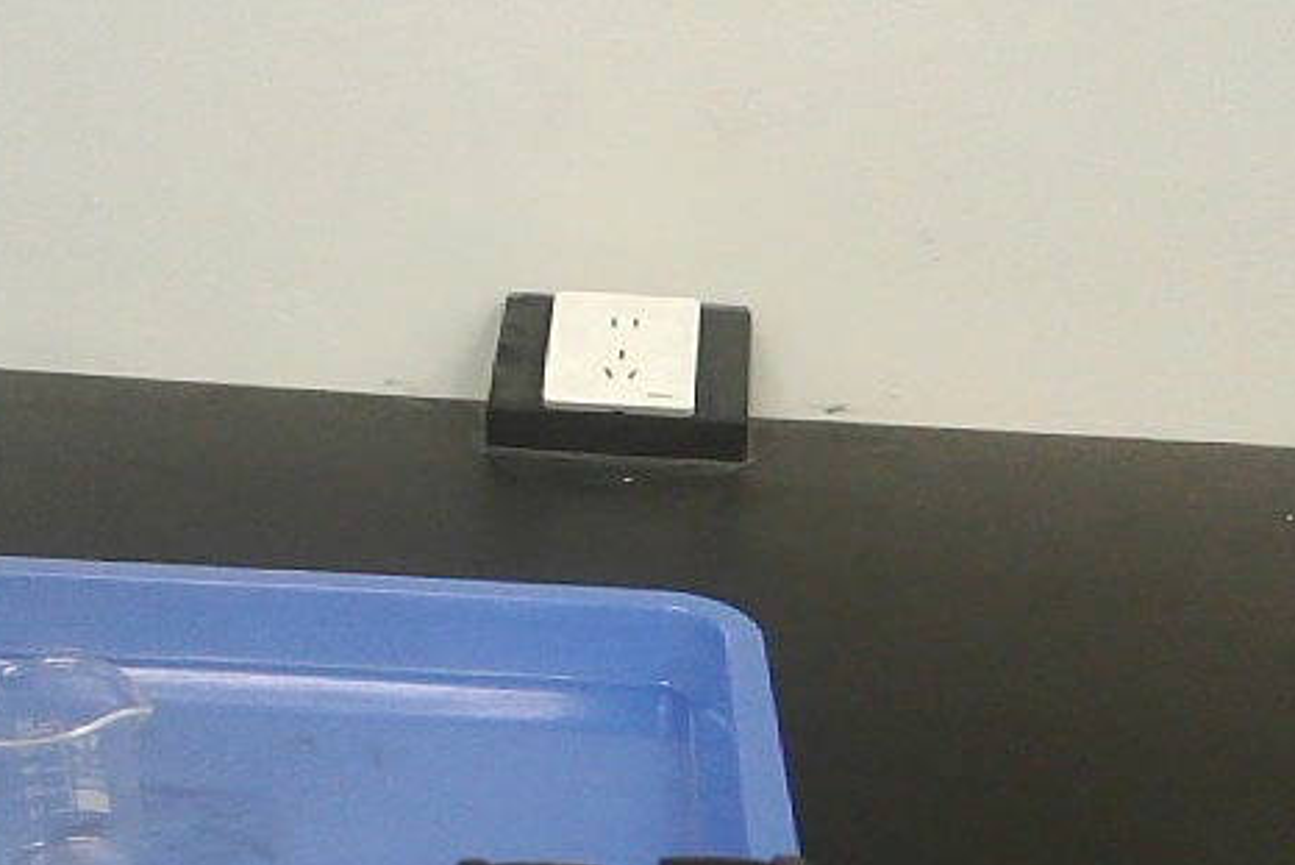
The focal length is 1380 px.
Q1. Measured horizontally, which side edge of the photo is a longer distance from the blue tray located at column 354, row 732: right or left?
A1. right

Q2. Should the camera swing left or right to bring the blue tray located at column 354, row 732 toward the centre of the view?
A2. left

